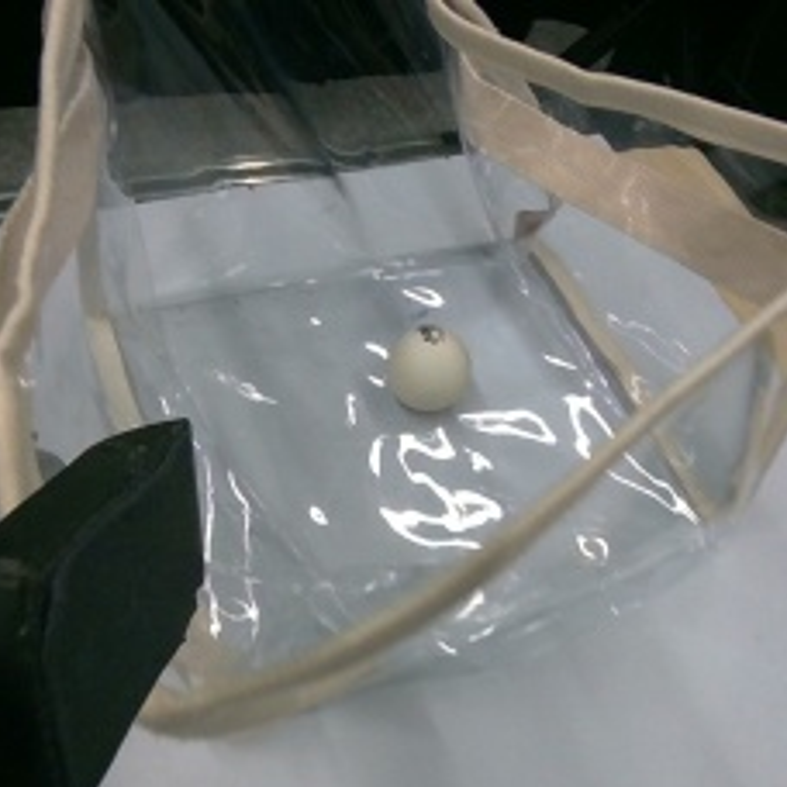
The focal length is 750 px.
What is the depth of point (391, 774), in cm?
28.0
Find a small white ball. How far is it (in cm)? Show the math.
Pixel: (426, 367)
Endpoints: (398, 339), (457, 398)
Size in pixels = √((457 − 398)² + (398 − 339)²) = 83 px
Physical size ≈ 4.0 cm
Distance = focal length × physical size / size in pixels = 750 × 4.0 / 83 = 36.1 cm
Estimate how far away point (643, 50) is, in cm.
138.7
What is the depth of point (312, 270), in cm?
39.7
